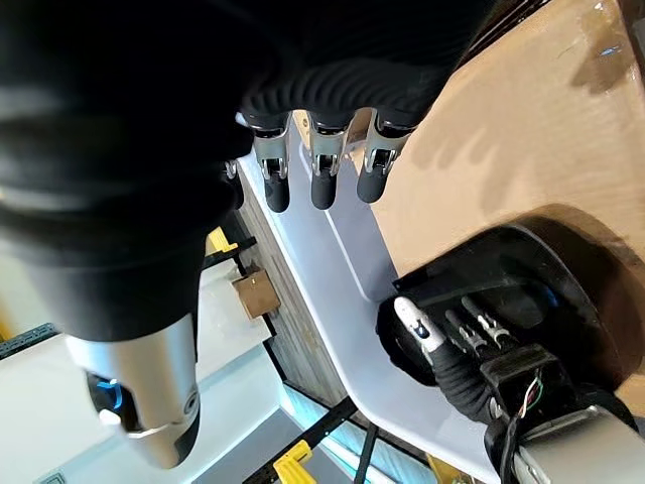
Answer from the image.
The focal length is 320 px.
The surface at <622, 230> sits 220 mm from the camera.
The surface at <36, 158> sits 43 mm from the camera.
The surface at <432, 185> sits 328 mm from the camera.
The surface at <600, 210> sits 225 mm from the camera.
The surface at <588, 279> sits 250 mm from the camera.
The surface at <544, 46> sits 212 mm from the camera.
